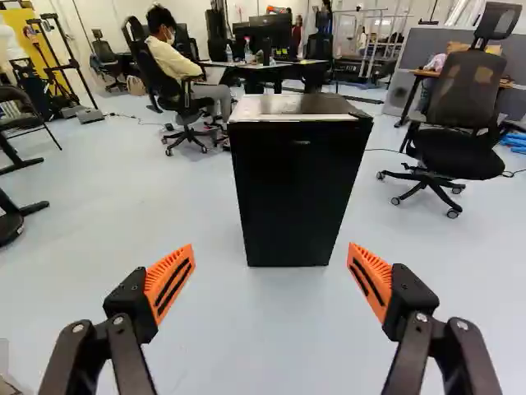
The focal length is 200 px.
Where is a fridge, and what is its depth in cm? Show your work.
Pixel: (298, 185)
Edge pixels: (234, 179), (355, 179)
Size in pixels = 355 - 234 = 121 px
True size ≈ 46.3 cm
Distance = focal length * true size / size in pixels = 200 * 46.3 / 121 = 76.5 cm
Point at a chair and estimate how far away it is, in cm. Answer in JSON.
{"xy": [460, 99], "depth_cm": 129.7}
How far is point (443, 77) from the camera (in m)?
1.297
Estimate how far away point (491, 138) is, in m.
1.311
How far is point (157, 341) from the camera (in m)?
0.832
